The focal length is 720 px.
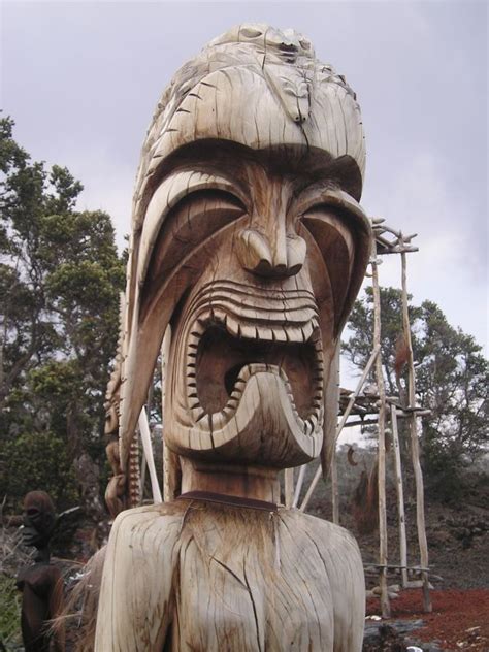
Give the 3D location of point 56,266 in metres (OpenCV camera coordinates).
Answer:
(-4.03, -1.27, 15.34)

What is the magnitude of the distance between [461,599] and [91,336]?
836 centimetres

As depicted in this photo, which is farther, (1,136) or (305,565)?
(1,136)

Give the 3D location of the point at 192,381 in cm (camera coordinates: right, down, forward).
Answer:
(-15, 16, 211)

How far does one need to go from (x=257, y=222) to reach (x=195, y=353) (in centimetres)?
44

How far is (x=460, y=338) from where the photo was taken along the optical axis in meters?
22.2

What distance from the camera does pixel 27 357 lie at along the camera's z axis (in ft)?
53.1

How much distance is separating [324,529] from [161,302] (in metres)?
0.87

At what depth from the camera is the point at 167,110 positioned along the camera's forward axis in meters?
2.41

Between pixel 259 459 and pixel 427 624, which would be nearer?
pixel 259 459

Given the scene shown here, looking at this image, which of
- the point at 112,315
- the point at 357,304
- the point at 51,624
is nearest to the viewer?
the point at 51,624

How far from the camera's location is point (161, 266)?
88.7 inches

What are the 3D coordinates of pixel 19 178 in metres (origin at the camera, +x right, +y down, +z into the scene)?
(-5.06, -3.30, 16.08)

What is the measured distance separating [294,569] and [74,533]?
12.5 meters

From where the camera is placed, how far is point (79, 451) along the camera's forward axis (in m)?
13.9

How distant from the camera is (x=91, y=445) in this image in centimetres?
1416

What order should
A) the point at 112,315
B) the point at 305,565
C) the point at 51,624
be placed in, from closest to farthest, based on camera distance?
the point at 305,565 → the point at 51,624 → the point at 112,315

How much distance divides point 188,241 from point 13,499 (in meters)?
12.6

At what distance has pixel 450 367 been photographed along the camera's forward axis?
22.1m

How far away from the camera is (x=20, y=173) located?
16.1 m

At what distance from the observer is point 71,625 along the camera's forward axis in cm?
402

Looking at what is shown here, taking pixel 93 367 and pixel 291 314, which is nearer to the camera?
pixel 291 314

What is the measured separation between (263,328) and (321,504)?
1990 cm
